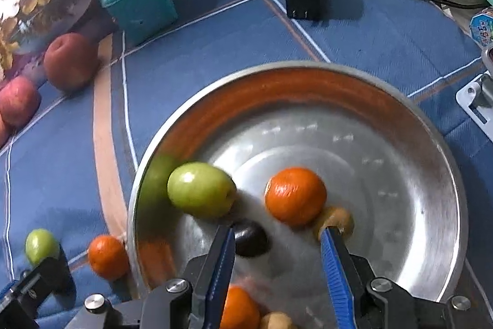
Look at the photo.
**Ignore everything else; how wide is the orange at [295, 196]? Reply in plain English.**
The physical width of the orange at [295, 196] comes out to 38 millimetres.

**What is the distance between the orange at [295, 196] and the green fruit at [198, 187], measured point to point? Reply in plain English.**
The distance from the orange at [295, 196] to the green fruit at [198, 187] is 63 millimetres.

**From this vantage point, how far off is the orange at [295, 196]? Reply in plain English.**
Relative to the camera, the orange at [295, 196] sits at a depth of 166 millimetres.

